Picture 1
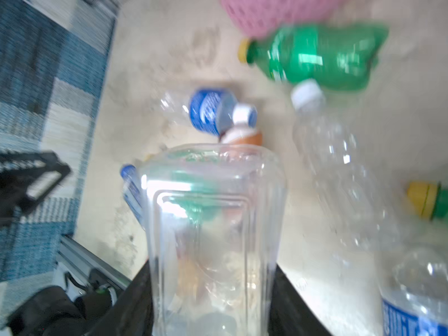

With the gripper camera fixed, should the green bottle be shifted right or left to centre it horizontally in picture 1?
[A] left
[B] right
[A]
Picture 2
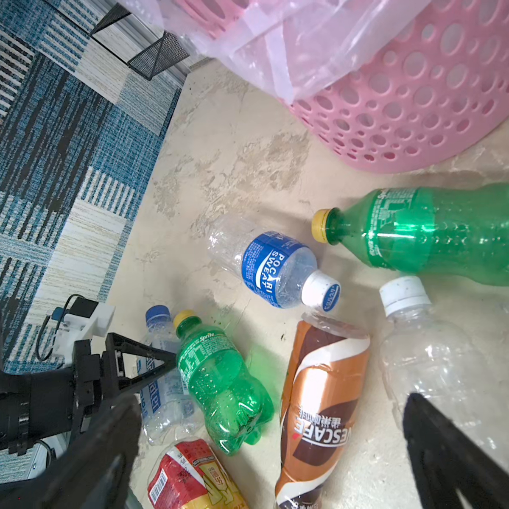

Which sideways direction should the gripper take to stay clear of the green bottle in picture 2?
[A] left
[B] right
[A]
